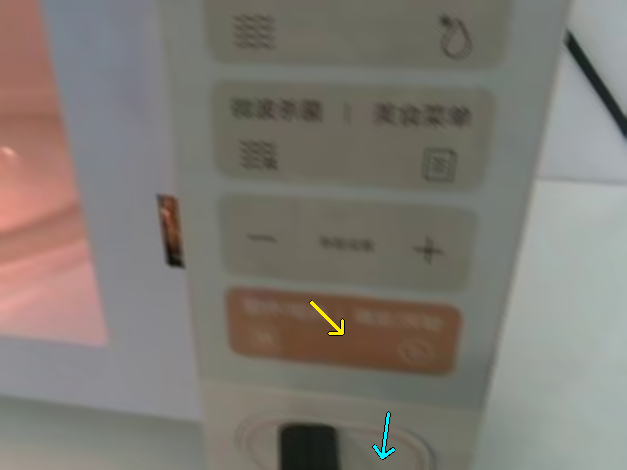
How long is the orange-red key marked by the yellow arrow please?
6.0 centimetres
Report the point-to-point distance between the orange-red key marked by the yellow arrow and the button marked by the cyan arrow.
4.8 centimetres
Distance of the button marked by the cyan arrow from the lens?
17.9 centimetres
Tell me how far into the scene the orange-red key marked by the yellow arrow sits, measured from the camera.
15.7 centimetres
